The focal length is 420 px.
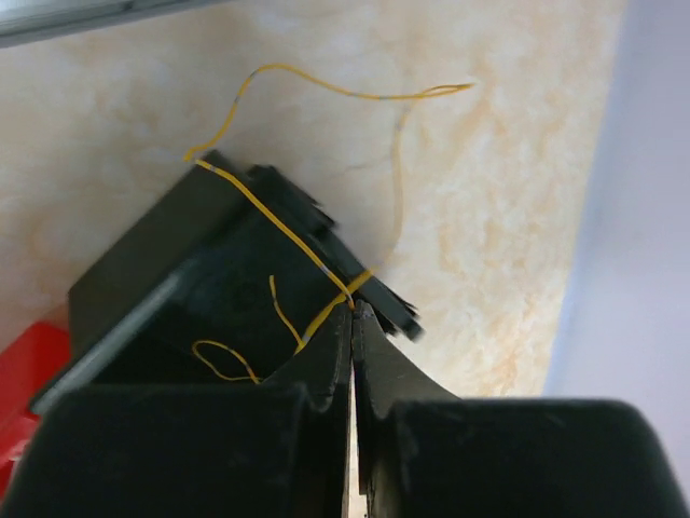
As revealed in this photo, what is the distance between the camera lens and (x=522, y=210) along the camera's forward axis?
0.38 metres

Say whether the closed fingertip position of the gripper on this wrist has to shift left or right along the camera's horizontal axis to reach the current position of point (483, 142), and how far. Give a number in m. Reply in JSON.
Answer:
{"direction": "right", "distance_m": 0.098}

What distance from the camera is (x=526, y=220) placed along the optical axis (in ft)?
1.27

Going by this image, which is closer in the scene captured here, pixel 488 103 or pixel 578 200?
pixel 488 103

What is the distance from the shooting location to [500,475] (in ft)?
0.10

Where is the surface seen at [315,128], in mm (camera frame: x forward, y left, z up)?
(236, 20, 73)

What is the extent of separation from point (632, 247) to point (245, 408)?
1.590ft

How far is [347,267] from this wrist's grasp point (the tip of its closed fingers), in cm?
4.2

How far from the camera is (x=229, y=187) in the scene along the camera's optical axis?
0.16m

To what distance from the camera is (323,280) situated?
0.28 m

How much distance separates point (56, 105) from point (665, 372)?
0.57 metres

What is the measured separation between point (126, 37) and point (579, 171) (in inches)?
15.02

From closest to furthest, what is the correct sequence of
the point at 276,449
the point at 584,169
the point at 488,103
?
the point at 276,449 → the point at 488,103 → the point at 584,169

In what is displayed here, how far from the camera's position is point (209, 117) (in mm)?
204

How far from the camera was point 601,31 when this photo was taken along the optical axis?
323 mm

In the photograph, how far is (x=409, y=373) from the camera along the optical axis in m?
0.08

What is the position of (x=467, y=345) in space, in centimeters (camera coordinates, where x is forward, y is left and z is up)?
(43.6, -12.1, -8.9)

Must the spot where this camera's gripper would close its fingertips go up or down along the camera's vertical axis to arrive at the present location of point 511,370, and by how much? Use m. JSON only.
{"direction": "down", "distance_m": 0.118}

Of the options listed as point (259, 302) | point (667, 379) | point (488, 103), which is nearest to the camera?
point (259, 302)

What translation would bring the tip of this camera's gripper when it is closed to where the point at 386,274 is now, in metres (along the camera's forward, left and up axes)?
(0.172, -0.026, 0.008)

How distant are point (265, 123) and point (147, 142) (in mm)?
59

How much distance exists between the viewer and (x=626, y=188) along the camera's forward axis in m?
0.40

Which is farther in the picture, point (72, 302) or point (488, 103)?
point (488, 103)

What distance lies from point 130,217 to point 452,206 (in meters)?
0.22

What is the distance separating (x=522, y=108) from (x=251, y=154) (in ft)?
0.70

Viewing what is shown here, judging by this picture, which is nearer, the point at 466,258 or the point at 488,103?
the point at 488,103

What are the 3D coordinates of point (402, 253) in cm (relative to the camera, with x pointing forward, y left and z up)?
(32.0, -4.0, 0.5)
